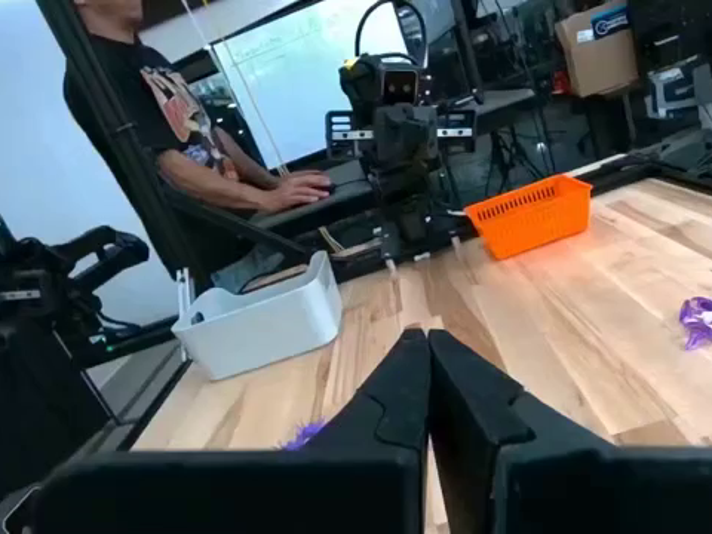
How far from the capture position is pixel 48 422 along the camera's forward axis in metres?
2.37

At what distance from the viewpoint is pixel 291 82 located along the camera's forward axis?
10.419 ft

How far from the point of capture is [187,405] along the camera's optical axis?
576mm

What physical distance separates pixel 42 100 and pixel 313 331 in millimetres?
2724

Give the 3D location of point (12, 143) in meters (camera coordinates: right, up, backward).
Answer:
(-1.688, 0.610, -2.457)

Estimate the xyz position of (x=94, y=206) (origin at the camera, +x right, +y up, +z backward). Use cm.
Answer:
(-146.1, 33.6, -277.4)

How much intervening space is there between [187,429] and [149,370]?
2.96 meters

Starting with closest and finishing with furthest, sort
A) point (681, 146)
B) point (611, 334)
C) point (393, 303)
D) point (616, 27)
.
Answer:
point (611, 334) < point (393, 303) < point (616, 27) < point (681, 146)

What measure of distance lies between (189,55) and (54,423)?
2.52 metres

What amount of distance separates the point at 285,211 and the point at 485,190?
2651 millimetres

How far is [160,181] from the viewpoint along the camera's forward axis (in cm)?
74.4

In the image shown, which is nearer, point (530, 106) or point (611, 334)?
point (611, 334)

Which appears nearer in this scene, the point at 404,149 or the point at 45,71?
the point at 404,149

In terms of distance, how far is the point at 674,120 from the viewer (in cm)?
318.4

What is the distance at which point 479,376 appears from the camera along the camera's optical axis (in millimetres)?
78

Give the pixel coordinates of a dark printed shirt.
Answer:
(177, 110)

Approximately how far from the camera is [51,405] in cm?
240.9

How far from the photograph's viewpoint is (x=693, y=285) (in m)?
0.41
